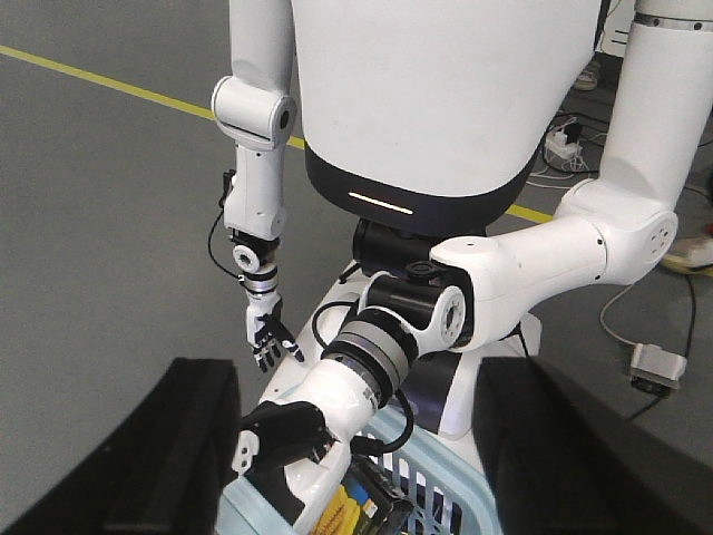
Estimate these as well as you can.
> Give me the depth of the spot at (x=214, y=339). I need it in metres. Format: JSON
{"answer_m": 1.460}
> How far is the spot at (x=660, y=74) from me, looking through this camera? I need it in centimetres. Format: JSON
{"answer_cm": 47.7}
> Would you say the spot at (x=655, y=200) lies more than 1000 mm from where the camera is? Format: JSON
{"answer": false}
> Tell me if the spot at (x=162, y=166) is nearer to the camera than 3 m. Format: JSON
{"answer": true}
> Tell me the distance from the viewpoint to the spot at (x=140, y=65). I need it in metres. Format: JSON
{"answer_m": 2.622}
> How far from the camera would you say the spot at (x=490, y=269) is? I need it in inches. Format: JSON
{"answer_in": 18.1}
